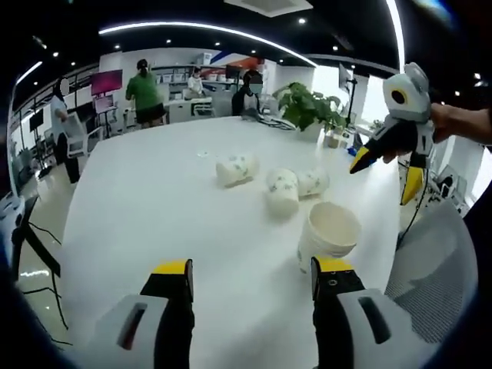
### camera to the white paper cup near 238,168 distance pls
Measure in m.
approximately 0.373 metres

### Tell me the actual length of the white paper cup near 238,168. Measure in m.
approximately 0.107 metres

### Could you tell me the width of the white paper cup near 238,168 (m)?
approximately 0.064 metres

